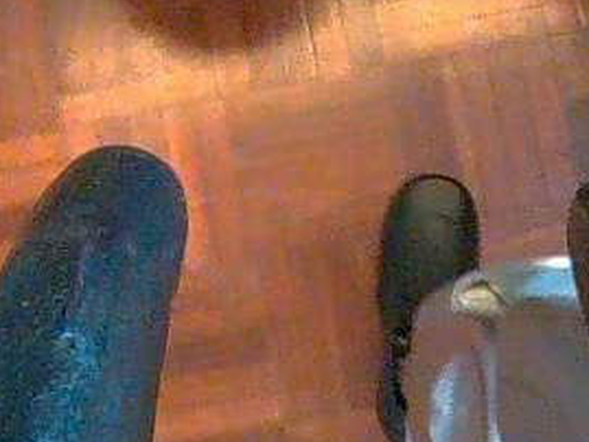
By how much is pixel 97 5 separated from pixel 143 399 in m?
0.629

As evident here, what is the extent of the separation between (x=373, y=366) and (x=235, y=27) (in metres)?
0.273

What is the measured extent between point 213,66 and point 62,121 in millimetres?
122

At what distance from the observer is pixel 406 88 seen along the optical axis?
2.143ft

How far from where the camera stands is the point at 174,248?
0.095 meters

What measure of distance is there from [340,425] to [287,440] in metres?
0.040

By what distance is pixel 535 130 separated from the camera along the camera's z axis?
0.646m

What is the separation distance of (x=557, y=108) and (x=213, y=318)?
0.979ft

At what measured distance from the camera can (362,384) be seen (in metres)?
0.658

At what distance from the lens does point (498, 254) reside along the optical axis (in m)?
0.649

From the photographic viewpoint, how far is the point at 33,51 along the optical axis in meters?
0.672

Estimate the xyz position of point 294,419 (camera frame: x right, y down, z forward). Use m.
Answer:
(0.000, 0.145, 0.662)

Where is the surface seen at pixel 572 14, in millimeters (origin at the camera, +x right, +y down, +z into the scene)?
(207, -154, 643)

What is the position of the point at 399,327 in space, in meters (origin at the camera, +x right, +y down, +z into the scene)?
(0.073, 0.073, 0.617)

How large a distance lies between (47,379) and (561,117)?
2.050ft

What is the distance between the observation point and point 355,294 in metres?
0.657

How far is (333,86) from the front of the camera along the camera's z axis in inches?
25.86

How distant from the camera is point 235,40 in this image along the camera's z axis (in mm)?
662
